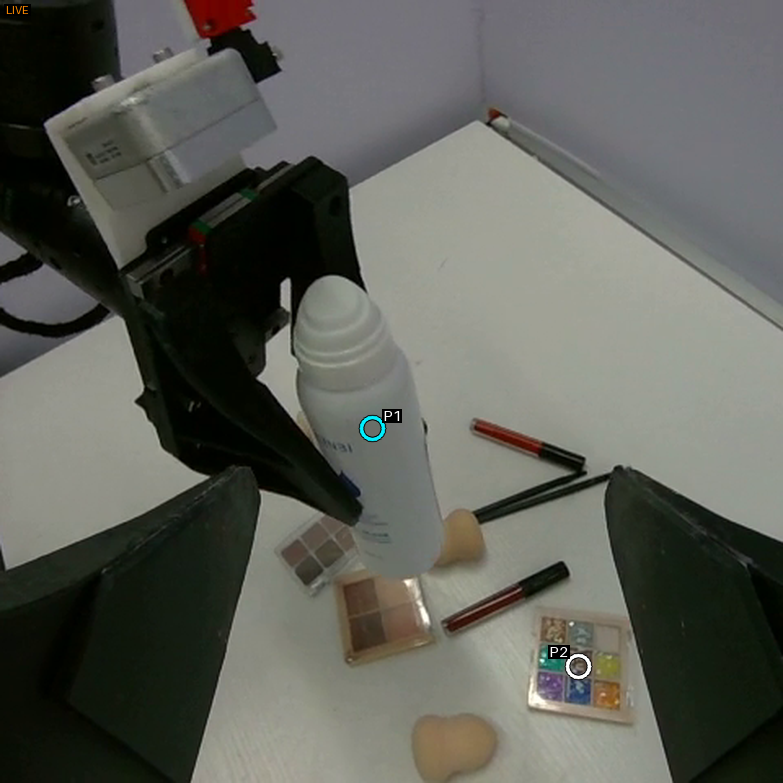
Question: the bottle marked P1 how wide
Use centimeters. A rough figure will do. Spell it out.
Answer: four centimetres

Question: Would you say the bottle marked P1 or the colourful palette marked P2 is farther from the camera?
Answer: the colourful palette

